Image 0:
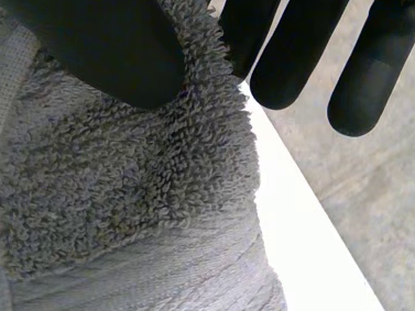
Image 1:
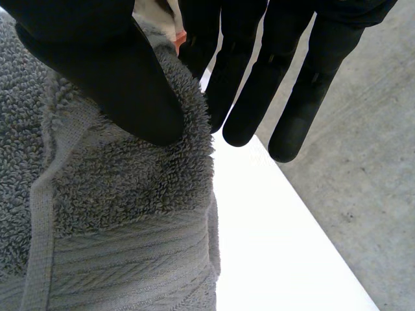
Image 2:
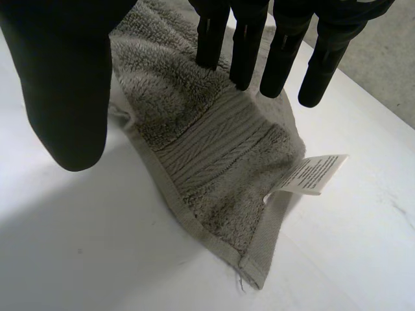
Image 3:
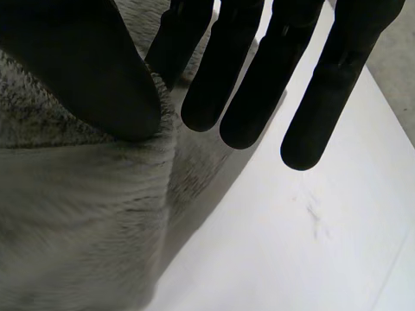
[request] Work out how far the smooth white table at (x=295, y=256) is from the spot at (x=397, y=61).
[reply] approx. 46.1 centimetres
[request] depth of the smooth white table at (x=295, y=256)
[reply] approx. 30.2 centimetres
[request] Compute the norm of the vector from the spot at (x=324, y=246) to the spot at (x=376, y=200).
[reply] approx. 15.0 centimetres
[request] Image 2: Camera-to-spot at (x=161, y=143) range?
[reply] approx. 18.0 centimetres
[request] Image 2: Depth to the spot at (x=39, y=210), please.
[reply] approx. 13.8 centimetres
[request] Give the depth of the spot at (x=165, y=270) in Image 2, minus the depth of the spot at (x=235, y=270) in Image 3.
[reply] -10.8 centimetres
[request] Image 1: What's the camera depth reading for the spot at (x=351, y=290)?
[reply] approx. 53.8 centimetres
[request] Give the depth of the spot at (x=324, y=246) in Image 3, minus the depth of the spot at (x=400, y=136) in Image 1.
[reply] -23.5 centimetres
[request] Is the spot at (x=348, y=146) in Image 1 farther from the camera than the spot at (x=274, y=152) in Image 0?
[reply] nope
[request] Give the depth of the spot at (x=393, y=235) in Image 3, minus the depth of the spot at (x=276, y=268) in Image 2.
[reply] 26.7 centimetres
